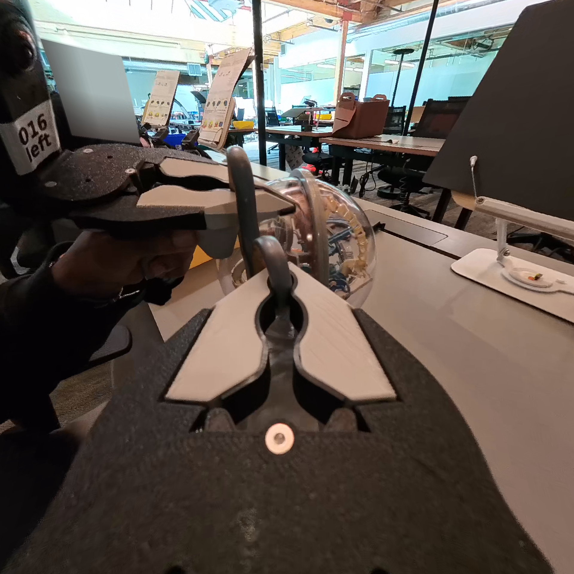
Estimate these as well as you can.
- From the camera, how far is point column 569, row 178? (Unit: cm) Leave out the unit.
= 33.8
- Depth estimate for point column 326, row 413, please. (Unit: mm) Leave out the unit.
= 72
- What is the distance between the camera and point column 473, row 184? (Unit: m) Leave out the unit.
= 0.419
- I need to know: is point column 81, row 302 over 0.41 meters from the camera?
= no
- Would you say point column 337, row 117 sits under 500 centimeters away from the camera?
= yes
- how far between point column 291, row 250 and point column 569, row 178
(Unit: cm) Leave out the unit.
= 43.8
